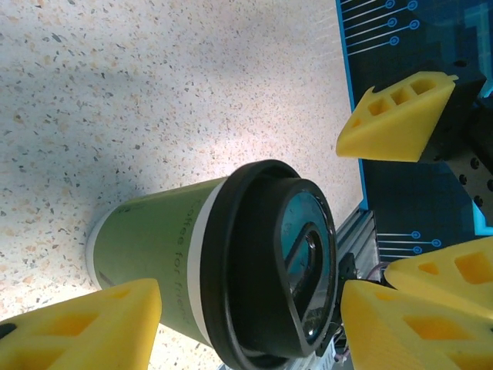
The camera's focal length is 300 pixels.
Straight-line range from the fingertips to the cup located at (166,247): 3.9 cm.
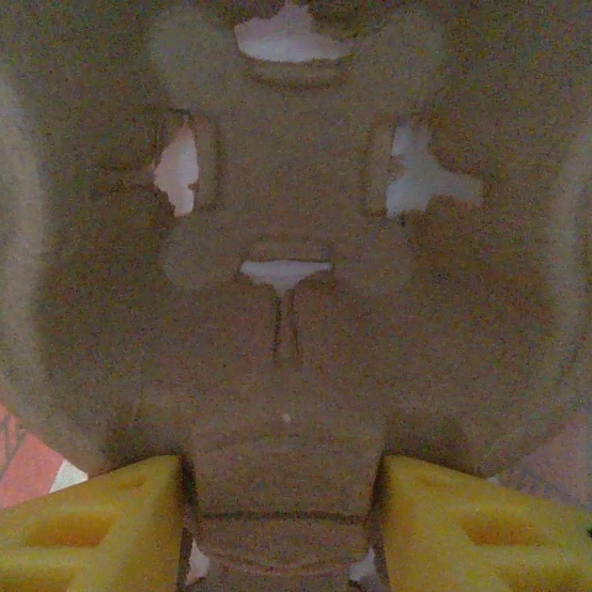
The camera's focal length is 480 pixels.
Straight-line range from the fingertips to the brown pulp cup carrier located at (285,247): 4.8 cm.
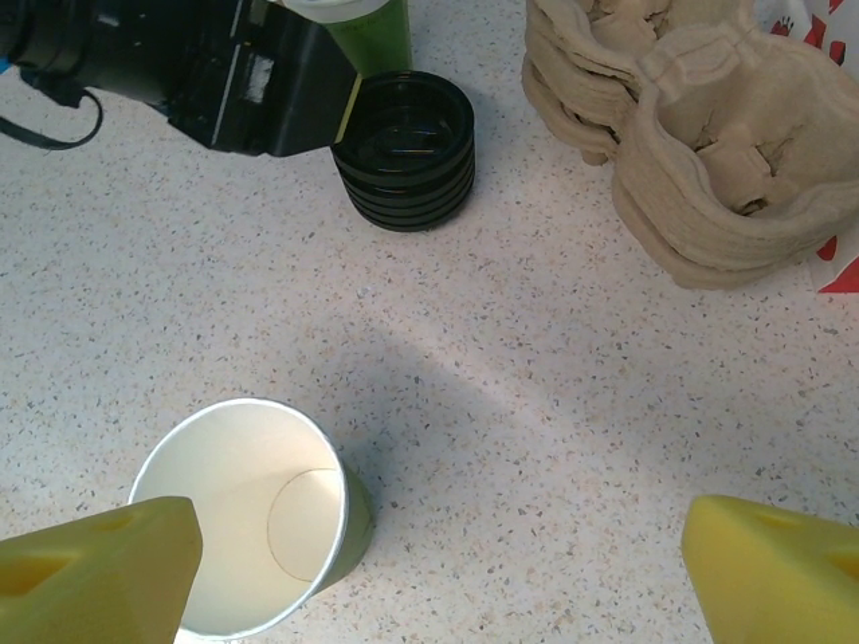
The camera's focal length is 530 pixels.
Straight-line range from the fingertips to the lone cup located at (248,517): 22.1 cm.
